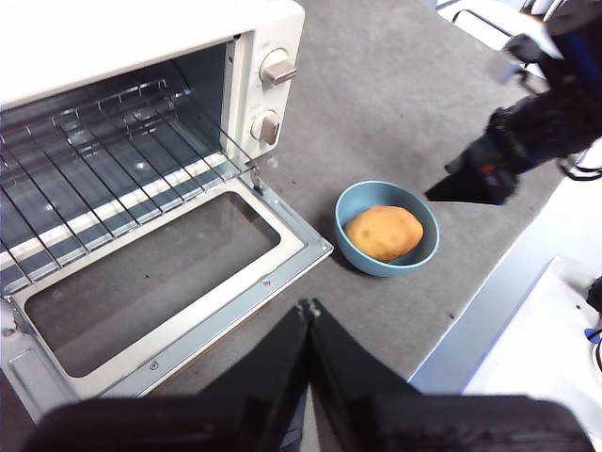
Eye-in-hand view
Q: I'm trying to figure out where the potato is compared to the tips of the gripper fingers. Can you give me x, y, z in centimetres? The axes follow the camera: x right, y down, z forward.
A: (8.5, -2.5, 34.8)
